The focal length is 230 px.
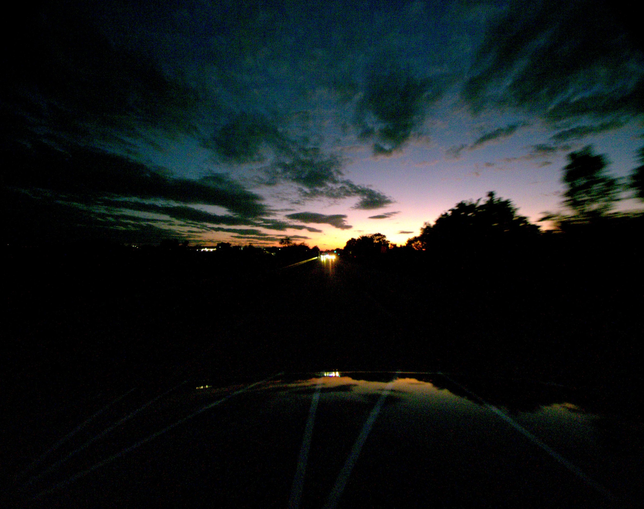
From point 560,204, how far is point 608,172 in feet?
10.2

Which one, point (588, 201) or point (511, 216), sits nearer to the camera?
point (588, 201)

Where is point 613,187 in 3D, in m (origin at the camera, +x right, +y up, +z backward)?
(21.74, 5.20, -16.97)

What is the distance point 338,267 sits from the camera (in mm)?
27697

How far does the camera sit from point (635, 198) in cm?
1483

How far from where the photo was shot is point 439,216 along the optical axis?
3943 cm

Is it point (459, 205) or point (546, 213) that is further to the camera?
point (459, 205)

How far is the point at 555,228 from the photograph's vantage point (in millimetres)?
20160

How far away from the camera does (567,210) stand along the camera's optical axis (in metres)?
19.8

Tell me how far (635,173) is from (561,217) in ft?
20.6

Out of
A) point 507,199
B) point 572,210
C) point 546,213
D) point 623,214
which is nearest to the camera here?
point 623,214

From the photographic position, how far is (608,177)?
16.7 metres

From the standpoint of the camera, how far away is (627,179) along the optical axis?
1488 centimetres

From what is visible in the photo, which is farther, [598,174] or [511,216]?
[511,216]

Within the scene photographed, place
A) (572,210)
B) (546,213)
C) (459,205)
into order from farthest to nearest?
(459,205) > (546,213) > (572,210)

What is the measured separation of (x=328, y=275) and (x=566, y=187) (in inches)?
792

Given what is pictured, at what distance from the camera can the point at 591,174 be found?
59.1 ft

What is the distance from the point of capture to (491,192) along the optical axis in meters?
27.9

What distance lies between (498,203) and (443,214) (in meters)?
10.7

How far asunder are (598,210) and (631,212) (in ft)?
5.16

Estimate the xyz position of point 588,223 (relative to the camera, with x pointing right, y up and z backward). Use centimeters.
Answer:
(2090, 262, -1782)

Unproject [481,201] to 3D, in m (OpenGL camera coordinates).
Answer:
(23.65, 8.27, -33.77)

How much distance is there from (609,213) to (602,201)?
1.05m
